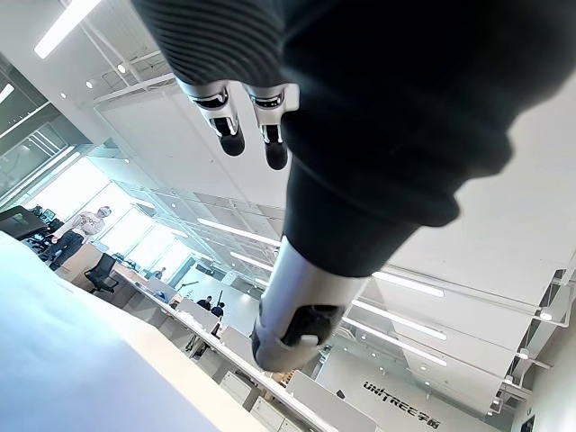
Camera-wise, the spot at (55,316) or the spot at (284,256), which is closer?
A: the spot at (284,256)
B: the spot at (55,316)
A: the spot at (284,256)

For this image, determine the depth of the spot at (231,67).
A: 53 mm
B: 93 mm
B: 93 mm

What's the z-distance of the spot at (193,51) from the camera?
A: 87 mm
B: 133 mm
A: 87 mm

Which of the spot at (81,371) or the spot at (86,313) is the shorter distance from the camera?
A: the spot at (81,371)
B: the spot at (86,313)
A: the spot at (81,371)

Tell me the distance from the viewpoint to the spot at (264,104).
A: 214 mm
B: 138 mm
B: 138 mm

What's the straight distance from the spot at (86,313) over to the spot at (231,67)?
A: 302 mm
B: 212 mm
B: 212 mm

